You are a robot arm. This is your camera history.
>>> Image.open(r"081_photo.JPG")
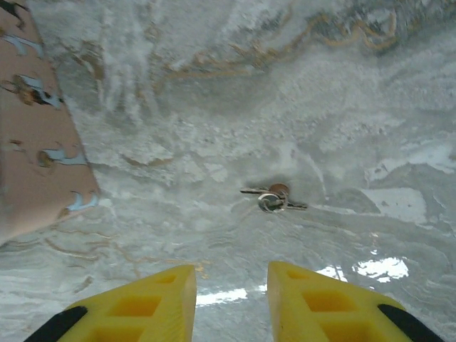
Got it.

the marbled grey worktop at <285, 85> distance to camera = 17 cm
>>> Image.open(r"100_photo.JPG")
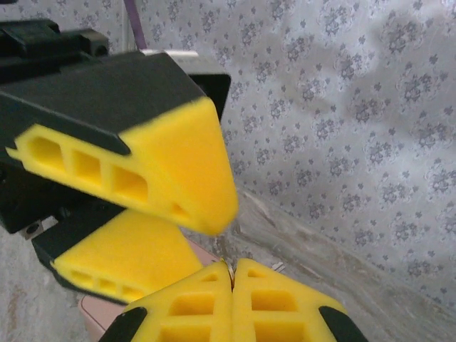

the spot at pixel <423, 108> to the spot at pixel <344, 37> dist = 18 cm
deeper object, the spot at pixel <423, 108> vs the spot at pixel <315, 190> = The spot at pixel <315, 190>
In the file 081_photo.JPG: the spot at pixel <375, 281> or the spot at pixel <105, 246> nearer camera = The spot at pixel <375, 281>
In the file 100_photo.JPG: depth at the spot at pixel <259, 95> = 62 cm
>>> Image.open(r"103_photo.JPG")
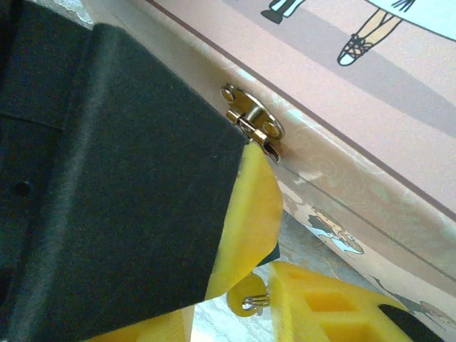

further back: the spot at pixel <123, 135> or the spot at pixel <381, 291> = The spot at pixel <381, 291>
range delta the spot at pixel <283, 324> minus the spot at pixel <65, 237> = 3 cm
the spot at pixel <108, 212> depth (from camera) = 5 cm
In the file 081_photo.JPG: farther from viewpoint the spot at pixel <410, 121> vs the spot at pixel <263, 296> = The spot at pixel <263, 296>
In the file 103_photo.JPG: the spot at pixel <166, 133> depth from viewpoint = 5 cm
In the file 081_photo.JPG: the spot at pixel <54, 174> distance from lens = 18 cm
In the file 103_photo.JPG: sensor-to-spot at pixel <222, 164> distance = 6 cm
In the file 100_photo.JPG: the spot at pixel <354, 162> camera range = 54 cm
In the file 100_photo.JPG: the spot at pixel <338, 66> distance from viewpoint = 51 cm
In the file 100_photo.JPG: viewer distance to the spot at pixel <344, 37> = 49 cm
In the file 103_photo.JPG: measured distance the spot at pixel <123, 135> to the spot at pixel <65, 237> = 2 cm
